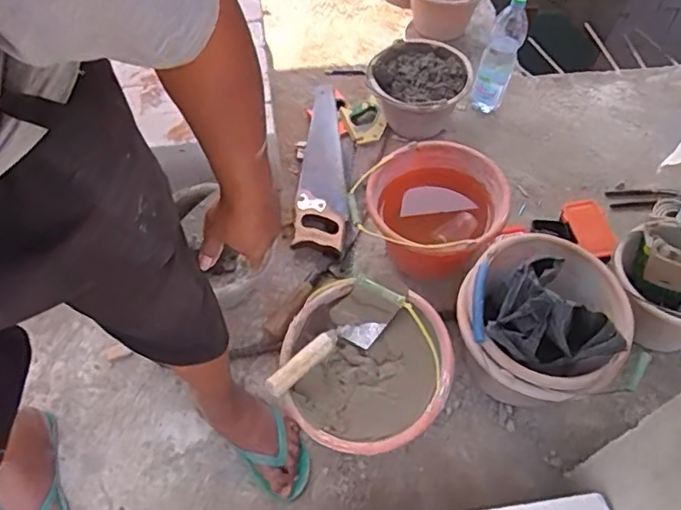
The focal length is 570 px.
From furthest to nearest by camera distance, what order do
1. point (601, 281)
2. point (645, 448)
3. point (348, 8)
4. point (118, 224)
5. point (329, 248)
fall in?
1. point (348, 8)
2. point (329, 248)
3. point (601, 281)
4. point (645, 448)
5. point (118, 224)

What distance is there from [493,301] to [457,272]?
12.4 centimetres

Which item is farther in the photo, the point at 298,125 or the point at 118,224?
the point at 298,125

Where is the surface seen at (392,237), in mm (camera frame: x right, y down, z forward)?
(102, -37, 1094)

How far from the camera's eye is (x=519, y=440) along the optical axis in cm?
108.7

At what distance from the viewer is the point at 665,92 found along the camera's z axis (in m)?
1.601

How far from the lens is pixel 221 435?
1072mm

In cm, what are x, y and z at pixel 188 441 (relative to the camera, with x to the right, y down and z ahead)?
(-27.3, 33.2, 108.2)

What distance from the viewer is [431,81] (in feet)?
4.502

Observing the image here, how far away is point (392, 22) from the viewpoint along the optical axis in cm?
175.6

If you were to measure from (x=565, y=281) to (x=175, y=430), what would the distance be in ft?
2.501

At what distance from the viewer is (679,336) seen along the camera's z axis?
113.2 centimetres

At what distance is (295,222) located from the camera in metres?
1.305

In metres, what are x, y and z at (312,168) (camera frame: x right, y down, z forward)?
(-0.070, -0.219, 1.412)

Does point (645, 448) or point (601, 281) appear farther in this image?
point (601, 281)

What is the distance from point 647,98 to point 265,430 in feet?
4.479

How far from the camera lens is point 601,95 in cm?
157.7

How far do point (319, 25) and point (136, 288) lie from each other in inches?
54.28

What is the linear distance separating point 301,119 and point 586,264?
823 mm

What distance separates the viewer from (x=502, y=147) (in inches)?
58.97

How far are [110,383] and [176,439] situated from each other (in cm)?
17.9

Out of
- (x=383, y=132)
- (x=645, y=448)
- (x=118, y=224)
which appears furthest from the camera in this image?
(x=383, y=132)

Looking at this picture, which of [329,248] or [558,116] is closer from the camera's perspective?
[329,248]
